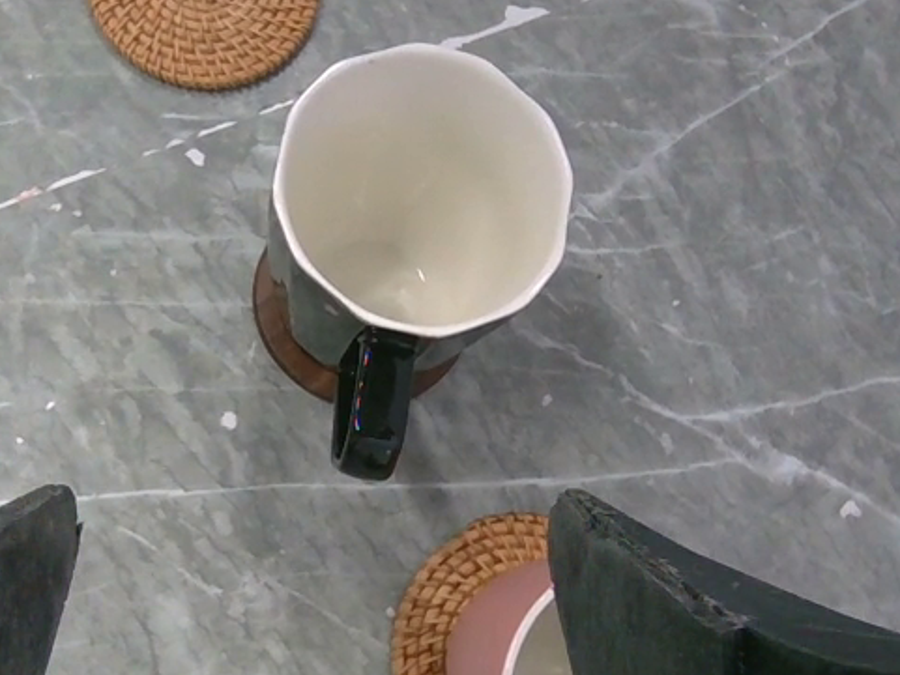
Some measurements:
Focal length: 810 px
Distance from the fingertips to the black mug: 17.6 cm.
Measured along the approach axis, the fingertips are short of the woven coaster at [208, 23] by 26.5 cm.
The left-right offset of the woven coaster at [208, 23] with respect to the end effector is 5.2 cm to the left.
